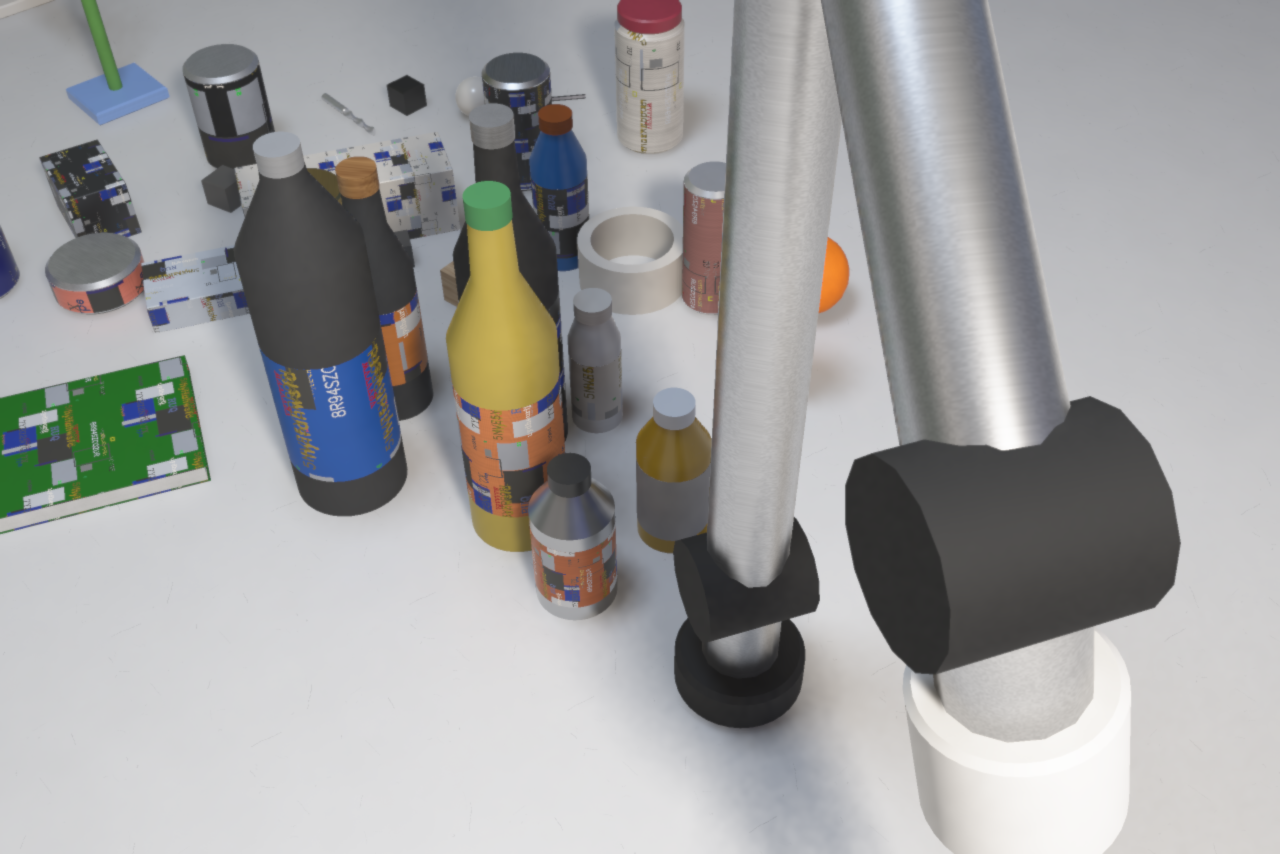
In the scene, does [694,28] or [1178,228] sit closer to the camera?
[1178,228]

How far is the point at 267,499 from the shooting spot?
1077 millimetres

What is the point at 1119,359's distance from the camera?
46.64 inches

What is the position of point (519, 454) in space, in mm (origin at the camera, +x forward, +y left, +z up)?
(962, 85, -19)

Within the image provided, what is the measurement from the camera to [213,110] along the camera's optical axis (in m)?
1.344

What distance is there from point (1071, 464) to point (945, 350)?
0.160 ft

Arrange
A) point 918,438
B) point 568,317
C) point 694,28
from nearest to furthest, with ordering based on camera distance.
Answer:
1. point 918,438
2. point 568,317
3. point 694,28

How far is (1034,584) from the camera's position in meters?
0.380

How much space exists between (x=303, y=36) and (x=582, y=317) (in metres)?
0.753

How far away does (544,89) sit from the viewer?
4.279 ft

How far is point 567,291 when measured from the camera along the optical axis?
1.258m

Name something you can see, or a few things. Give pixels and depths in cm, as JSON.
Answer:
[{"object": "box", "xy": [193, 289], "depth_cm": 121.8}]

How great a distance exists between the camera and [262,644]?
0.977 metres

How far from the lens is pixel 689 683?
35.92 inches

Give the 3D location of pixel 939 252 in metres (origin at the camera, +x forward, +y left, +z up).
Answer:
(0.407, -0.090, 0.052)

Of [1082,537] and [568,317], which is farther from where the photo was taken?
[568,317]

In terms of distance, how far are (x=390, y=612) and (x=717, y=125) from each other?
0.701 metres

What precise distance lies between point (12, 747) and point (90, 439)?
277 mm
